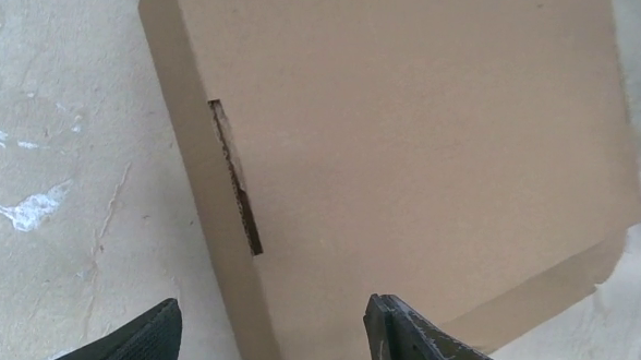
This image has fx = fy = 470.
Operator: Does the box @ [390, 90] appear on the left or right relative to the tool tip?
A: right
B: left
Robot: A
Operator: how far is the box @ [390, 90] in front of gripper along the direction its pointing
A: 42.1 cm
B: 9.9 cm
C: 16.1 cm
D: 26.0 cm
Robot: B
